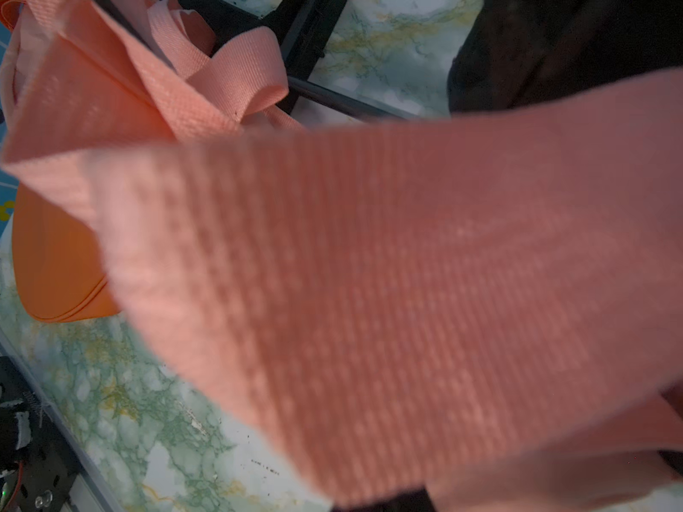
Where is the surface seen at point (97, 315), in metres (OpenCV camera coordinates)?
(-0.241, 0.055, 0.315)

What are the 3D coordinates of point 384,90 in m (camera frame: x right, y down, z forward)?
(0.038, -0.133, 0.240)

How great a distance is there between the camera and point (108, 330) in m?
0.323

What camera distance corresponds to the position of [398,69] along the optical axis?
237mm

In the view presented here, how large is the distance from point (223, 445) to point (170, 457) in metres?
0.059

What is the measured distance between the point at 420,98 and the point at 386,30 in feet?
0.248

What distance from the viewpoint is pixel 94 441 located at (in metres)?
0.309

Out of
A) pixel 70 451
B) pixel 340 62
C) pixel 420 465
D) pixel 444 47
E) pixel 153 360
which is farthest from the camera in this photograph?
pixel 70 451

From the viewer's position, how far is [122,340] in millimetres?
312

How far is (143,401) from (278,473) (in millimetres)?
152

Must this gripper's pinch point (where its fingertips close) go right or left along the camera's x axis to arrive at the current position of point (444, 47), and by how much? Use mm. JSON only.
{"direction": "right", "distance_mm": 74}

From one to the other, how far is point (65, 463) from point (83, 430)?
27mm

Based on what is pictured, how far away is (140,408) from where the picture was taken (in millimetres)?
290

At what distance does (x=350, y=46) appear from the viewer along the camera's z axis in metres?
0.260

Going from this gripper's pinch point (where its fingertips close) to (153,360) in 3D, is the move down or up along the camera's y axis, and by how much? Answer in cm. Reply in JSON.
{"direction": "down", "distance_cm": 4.2}

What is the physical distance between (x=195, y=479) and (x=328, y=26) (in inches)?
15.38

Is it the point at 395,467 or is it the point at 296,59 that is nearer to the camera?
the point at 395,467

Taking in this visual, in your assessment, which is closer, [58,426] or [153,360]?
[153,360]

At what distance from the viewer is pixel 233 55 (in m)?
0.167

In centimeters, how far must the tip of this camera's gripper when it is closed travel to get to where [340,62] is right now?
27.2

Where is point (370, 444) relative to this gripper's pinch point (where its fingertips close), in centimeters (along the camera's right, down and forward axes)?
(-0.6, -1.7, -4.3)

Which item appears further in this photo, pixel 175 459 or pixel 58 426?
pixel 58 426

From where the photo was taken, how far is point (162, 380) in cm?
28.3

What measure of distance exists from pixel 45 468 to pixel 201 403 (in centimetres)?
18.9

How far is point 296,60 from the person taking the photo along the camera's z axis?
265mm

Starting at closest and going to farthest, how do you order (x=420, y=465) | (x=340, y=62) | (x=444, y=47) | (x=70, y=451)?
(x=420, y=465) < (x=444, y=47) < (x=340, y=62) < (x=70, y=451)

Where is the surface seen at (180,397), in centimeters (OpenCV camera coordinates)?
(-14.0, 11.6, 27.2)
